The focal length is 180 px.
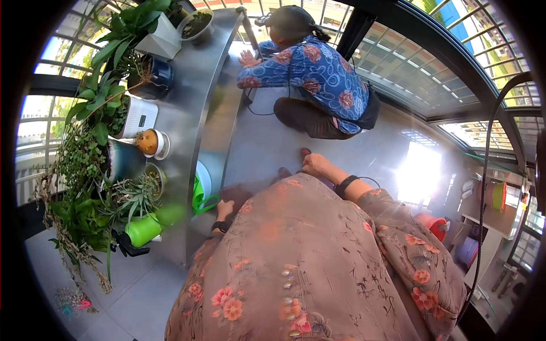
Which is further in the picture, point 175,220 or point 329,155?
point 329,155

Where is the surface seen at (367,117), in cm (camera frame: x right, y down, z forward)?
(43.7, -28.1, 78.4)

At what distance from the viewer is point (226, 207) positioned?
0.608 metres

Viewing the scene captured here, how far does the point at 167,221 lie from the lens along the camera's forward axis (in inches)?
23.72

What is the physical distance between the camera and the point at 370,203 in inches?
13.67

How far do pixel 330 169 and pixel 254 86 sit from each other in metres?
0.452

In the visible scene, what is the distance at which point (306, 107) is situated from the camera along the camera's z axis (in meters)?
0.824

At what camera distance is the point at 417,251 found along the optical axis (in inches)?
5.28

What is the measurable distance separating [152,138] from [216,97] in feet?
1.773

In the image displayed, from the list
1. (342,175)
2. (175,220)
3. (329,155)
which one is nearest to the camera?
(342,175)

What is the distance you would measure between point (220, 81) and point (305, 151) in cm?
78.8

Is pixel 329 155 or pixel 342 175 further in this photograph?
pixel 329 155

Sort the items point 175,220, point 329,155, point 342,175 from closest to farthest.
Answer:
point 342,175, point 175,220, point 329,155

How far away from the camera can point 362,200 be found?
37.3cm

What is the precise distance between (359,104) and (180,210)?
92.1 centimetres

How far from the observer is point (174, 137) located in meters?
0.573

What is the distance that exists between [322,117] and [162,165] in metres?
0.762

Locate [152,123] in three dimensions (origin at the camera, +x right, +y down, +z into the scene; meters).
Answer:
(-0.515, -0.195, 0.535)

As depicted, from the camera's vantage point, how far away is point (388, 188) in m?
1.300

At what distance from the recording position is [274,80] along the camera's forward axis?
62.8 centimetres

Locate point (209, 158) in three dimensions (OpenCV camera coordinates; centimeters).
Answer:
(-47.0, -9.0, 106.1)

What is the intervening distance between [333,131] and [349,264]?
768mm
